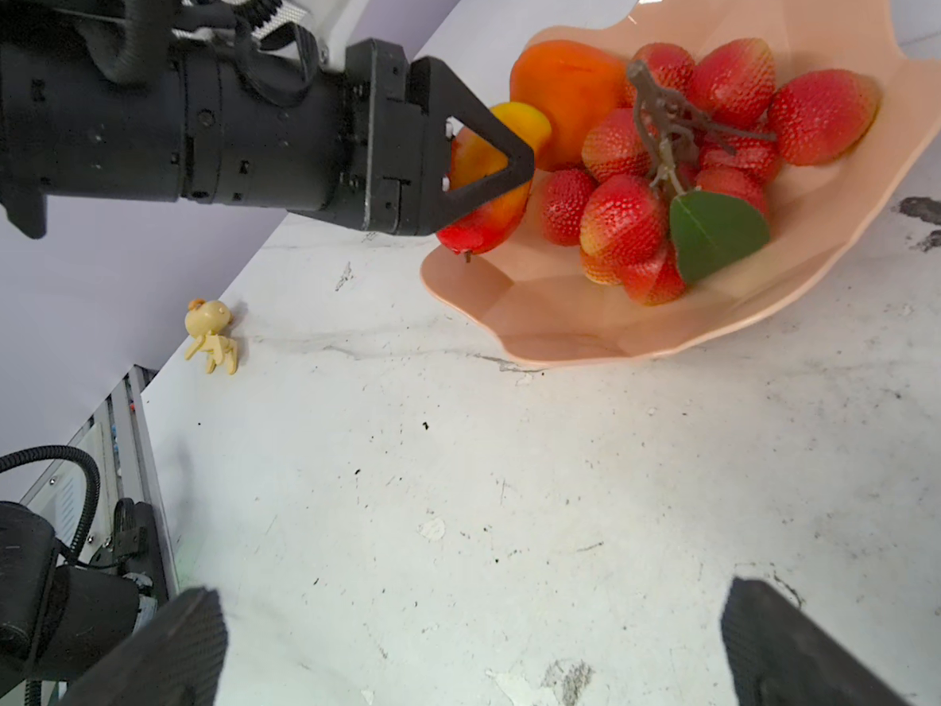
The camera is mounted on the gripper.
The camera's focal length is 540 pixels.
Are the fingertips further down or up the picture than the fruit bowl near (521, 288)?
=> Down
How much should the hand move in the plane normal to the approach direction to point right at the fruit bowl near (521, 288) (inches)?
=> Right 1.4in; down 1.9in
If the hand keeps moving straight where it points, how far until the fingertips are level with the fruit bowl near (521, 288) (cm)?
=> About 22.4cm
